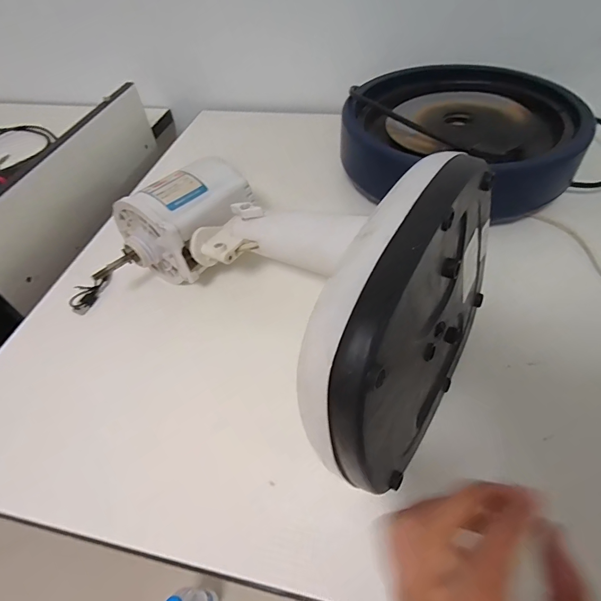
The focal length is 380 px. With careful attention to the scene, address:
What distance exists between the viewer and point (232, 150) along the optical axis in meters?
0.691

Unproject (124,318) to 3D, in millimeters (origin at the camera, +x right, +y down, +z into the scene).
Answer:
(-198, 21, 428)

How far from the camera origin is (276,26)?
0.809 metres

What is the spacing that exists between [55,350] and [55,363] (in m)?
0.014

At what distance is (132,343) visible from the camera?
1.380 ft

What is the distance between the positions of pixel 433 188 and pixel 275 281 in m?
0.260

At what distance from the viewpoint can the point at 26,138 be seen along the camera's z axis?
0.701 metres

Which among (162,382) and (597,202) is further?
(597,202)

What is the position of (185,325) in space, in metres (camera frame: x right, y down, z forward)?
(-0.132, 0.028, 0.435)

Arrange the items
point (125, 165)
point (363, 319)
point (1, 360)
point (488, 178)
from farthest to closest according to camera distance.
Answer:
point (125, 165) → point (1, 360) → point (488, 178) → point (363, 319)

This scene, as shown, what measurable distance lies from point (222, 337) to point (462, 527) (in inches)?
13.09

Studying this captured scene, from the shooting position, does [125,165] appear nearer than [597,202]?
No

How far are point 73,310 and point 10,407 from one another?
11.1 centimetres

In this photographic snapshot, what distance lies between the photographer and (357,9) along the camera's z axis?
766mm

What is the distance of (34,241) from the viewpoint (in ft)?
1.660

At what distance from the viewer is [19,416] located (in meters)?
0.360

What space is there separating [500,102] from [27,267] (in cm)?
67.3

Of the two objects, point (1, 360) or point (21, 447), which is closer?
point (21, 447)

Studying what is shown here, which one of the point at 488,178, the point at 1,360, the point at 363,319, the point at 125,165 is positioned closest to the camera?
the point at 363,319

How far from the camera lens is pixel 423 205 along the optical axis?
20.3 centimetres

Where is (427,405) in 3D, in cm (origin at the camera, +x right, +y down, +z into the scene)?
(10.0, 8.2, 29.7)

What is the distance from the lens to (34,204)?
20.03 inches

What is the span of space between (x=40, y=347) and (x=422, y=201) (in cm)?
40.3
